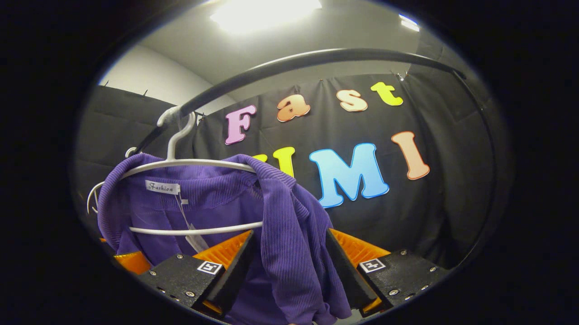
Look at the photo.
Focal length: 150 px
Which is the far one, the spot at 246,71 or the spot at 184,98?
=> The spot at 184,98 is farther.
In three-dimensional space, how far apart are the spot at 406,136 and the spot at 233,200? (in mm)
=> Approximately 847 mm.
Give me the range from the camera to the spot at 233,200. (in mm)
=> Depth: 170 mm.
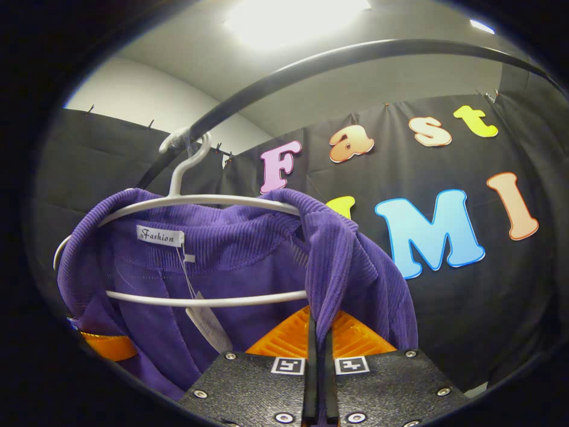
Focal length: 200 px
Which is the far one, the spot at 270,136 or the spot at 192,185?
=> The spot at 270,136 is farther.
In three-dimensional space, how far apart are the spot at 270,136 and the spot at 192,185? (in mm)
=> Approximately 2080 mm.
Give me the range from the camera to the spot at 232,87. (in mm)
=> Depth: 1852 mm.
